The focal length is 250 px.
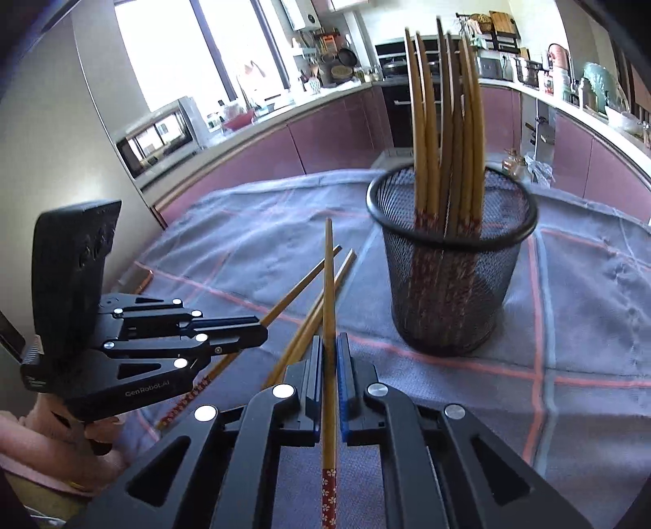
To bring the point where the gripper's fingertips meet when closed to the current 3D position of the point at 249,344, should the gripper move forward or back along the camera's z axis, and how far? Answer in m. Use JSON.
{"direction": "forward", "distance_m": 0.034}

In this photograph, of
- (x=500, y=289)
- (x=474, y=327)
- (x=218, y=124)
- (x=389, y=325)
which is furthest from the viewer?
(x=218, y=124)

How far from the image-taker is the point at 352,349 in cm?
17.1

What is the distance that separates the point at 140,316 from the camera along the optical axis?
13.9 cm

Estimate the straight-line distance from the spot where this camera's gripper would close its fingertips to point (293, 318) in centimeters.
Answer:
8.1

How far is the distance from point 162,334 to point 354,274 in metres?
0.168

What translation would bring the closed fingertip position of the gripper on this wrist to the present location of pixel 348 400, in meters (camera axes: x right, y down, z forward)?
(0.006, 0.004, -0.051)

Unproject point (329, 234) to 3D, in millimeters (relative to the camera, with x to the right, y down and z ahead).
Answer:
(1, -34, 182)

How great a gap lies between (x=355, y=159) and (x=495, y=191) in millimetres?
1777

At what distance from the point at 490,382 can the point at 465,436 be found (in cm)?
9.3

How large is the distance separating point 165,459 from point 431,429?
81 millimetres

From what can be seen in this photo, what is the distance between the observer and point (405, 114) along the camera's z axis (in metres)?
1.814

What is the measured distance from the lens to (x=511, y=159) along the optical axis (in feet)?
3.903

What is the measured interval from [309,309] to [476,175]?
16.0cm

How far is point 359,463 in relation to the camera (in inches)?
4.52

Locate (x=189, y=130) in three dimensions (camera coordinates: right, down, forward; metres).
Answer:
(-0.523, -0.573, 0.715)

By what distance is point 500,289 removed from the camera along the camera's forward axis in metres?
0.103

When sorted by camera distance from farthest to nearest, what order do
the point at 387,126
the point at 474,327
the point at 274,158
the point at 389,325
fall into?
the point at 387,126 > the point at 274,158 > the point at 389,325 > the point at 474,327

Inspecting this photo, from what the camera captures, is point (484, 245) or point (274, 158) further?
point (274, 158)

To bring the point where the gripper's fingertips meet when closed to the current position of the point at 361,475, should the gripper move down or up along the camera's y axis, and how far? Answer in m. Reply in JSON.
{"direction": "down", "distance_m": 0.073}

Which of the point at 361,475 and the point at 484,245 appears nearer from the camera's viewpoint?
the point at 484,245

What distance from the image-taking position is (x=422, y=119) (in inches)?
4.68

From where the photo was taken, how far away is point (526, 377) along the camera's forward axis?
11.2 centimetres

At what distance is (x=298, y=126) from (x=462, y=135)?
46.27 inches

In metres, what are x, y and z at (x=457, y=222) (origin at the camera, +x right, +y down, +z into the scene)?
(0.074, -0.034, 0.126)

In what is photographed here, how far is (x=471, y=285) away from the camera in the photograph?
97 mm

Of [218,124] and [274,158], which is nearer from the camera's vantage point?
[274,158]
